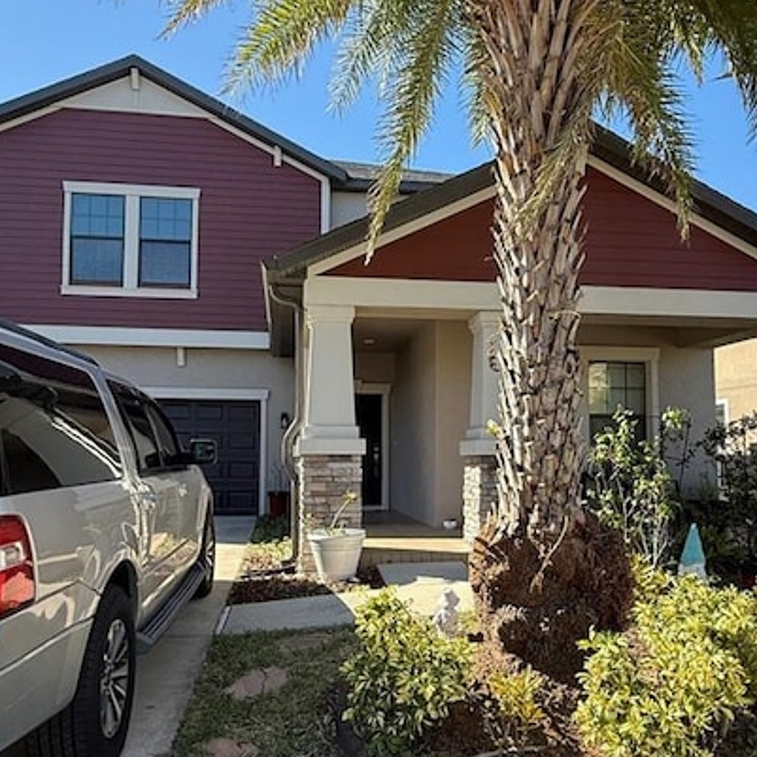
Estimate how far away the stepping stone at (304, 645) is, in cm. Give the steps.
Endpoints: (278, 646), (326, 642)
Physical span: about 37.7 cm
Span in the image = sqrt((326 - 278)^2 + (646 - 642)^2) = 48 px
Focal length: about 770 px
Distance from the camera = focal length * physical span / span in the image = 770 * 37.7 / 48 = 604.8 cm
